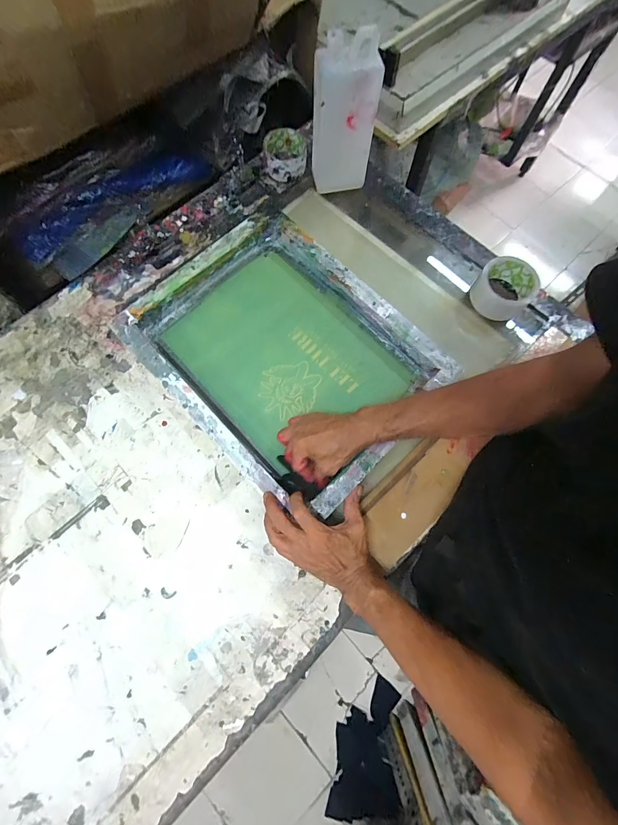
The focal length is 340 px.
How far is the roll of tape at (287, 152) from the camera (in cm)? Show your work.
Opposite edges: (284, 127), (284, 183)
True size ≈ 10.8 cm
Apparent size = 183 − 127 = 56 px
Depth = focal length × true size ÷ apparent size = 340 × 10.8 ÷ 56 = 65.6 cm
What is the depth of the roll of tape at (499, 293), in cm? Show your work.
Opposite edges: (478, 314), (529, 264)
True size ≈ 12.5 cm
Apparent size = √((529 − 478)² + (314 − 264)²) = 71 px
Depth = focal length × true size ÷ apparent size = 340 × 12.5 ÷ 71 = 59.9 cm
